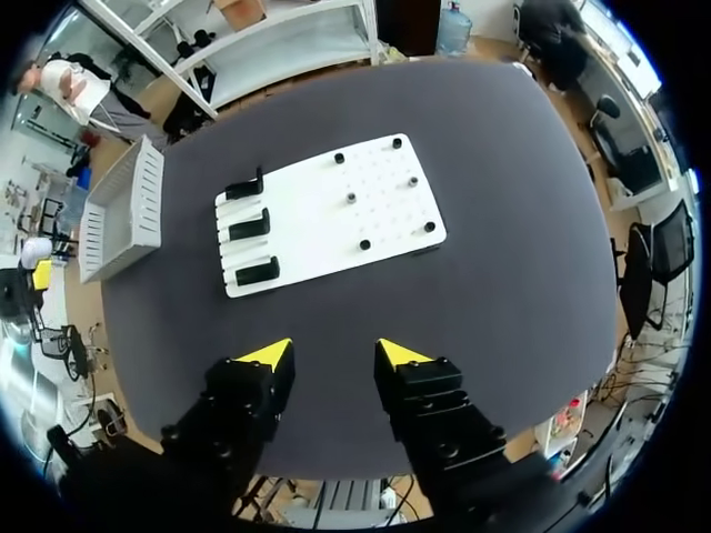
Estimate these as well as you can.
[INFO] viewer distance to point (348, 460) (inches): 10
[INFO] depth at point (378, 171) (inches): 11
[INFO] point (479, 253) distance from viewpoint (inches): 10
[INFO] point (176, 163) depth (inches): 14
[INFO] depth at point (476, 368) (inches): 10
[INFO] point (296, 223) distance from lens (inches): 12
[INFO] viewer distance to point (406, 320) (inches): 10
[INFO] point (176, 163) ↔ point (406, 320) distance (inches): 20
